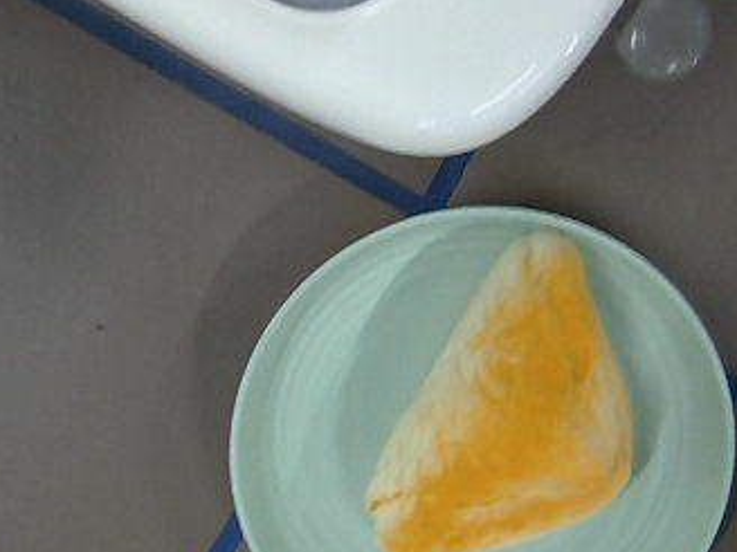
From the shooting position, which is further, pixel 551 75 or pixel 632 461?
pixel 632 461

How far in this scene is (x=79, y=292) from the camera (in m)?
0.42

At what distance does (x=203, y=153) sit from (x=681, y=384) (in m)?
0.21

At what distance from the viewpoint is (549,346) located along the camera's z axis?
39.1 cm

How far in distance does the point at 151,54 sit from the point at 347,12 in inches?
6.88

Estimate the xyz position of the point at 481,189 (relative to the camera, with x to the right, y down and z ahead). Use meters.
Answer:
(0.045, -0.035, 0.421)

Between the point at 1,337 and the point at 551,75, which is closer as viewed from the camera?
the point at 551,75

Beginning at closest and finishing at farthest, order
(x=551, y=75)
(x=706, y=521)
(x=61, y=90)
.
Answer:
(x=551, y=75) → (x=61, y=90) → (x=706, y=521)

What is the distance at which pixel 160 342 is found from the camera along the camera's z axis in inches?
16.86

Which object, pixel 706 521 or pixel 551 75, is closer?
pixel 551 75

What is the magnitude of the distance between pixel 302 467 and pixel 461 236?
11.7 cm

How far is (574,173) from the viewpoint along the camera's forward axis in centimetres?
42.0

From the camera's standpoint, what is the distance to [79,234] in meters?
0.42

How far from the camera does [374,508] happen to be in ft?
1.39

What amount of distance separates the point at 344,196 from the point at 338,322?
5.1 centimetres

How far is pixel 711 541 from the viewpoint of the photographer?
0.45 metres

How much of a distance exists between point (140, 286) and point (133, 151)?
0.182 feet

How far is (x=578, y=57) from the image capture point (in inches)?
10.34

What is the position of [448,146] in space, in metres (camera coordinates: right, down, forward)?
(0.020, -0.033, 0.269)

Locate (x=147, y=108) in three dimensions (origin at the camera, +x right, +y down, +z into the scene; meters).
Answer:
(-0.089, -0.067, 0.410)

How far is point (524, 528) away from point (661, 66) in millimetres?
208

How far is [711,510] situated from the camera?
433 millimetres

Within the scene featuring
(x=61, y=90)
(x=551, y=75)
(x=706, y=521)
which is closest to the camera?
(x=551, y=75)
